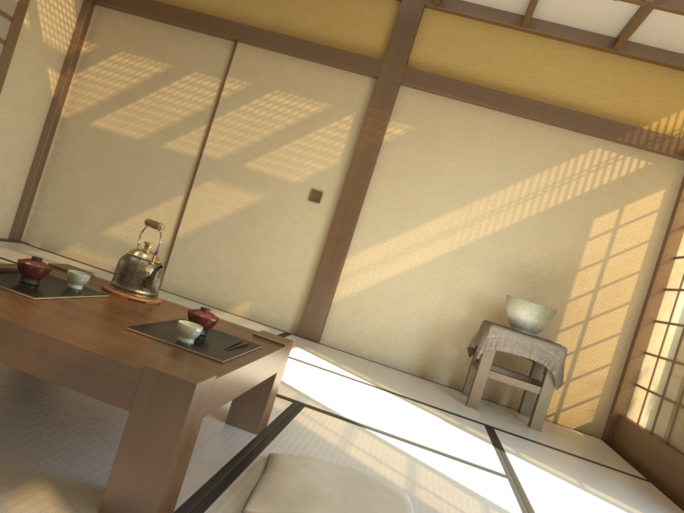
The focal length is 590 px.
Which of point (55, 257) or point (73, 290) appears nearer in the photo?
point (73, 290)

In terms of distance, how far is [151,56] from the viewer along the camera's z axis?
5229 mm

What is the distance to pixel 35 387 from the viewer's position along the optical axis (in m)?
1.96

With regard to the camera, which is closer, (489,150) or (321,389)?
(321,389)

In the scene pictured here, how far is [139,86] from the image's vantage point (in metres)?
5.23

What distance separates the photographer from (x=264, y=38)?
197 inches

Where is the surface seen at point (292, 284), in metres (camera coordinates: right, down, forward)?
(-0.42, 0.24, 4.94)

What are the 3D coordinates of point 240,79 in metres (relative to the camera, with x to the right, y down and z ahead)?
(-0.87, -1.52, 5.08)

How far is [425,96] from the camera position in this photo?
4857mm

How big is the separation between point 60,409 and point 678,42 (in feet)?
15.4

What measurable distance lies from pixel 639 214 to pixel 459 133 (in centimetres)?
153

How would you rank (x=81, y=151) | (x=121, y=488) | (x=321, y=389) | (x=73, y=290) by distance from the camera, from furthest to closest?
1. (x=81, y=151)
2. (x=321, y=389)
3. (x=73, y=290)
4. (x=121, y=488)

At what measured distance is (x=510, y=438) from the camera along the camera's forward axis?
11.4ft

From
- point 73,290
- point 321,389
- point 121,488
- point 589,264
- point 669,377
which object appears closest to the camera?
point 121,488

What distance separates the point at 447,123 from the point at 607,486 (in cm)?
293

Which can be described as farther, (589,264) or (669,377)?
(589,264)

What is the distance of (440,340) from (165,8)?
367 centimetres

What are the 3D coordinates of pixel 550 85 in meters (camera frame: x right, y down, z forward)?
(1.66, -1.36, 4.73)

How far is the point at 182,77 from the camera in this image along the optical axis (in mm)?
5183

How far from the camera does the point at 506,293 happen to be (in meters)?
4.70

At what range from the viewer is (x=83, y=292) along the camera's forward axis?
1972 millimetres

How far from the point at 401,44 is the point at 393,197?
125 centimetres

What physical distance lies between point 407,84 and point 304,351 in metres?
2.30
